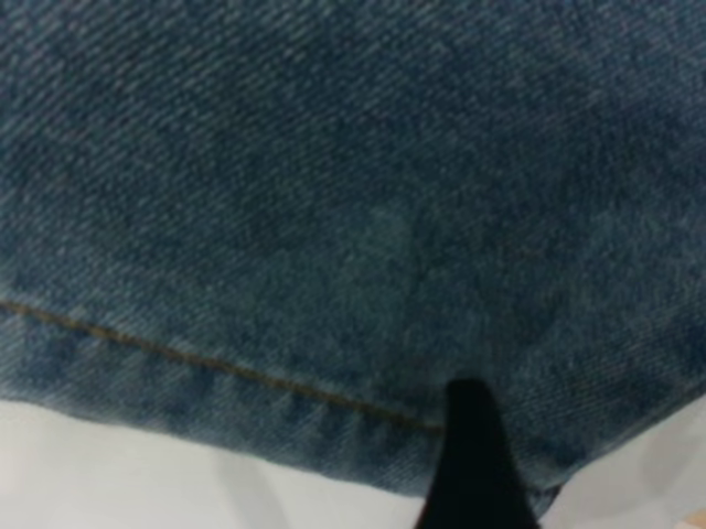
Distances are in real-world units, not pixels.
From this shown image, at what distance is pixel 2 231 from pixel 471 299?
0.227 feet

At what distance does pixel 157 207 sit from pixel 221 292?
0.02m

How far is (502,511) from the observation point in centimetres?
8.4

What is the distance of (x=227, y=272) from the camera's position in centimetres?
10.1

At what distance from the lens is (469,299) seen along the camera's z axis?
109 millimetres

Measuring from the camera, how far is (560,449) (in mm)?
120

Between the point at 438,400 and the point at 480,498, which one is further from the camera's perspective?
the point at 438,400

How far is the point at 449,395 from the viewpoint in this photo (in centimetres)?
11.8

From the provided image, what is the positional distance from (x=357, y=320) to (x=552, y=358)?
0.03 metres

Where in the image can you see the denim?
[331, 220]

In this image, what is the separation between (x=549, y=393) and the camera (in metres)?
0.12

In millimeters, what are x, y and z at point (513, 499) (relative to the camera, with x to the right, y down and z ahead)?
(19, 29, 86)

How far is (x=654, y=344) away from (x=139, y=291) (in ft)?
0.27

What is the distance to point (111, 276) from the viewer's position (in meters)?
0.10

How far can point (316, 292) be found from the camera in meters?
0.11

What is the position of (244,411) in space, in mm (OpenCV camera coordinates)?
(-19, 23, 113)
